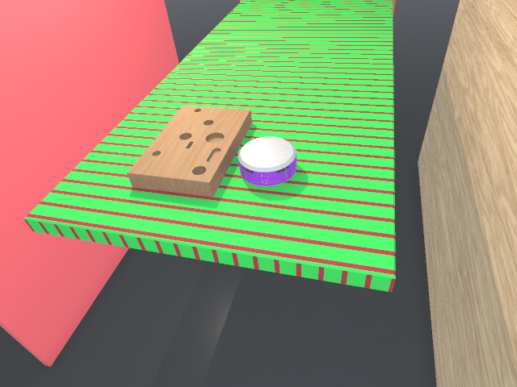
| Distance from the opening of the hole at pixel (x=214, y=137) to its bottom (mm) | 8 millimeters |
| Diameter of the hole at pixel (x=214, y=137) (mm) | 30 millimeters |
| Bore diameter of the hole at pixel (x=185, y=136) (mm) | 21 millimeters |
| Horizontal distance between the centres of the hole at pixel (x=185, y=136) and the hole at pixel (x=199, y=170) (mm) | 99 millimeters |
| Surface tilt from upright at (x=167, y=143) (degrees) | 90 deg |
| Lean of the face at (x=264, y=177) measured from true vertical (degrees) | 0 deg |
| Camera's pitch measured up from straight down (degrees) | 48 deg |
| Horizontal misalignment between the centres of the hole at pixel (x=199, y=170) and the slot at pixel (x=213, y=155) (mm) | 39 millimeters |
